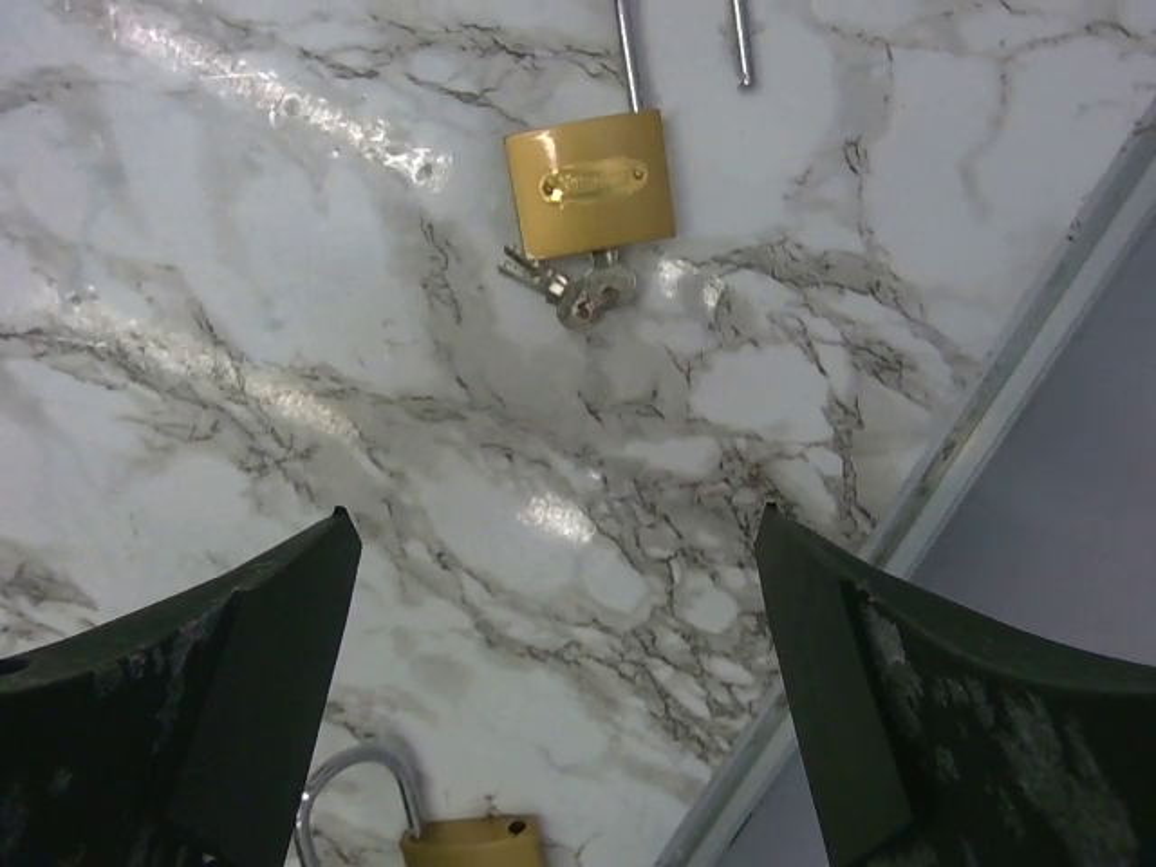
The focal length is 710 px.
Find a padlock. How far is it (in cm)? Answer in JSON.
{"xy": [587, 179], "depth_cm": 25.4}
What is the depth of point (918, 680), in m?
0.078
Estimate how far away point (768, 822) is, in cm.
34.0
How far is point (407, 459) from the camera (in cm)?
30.0
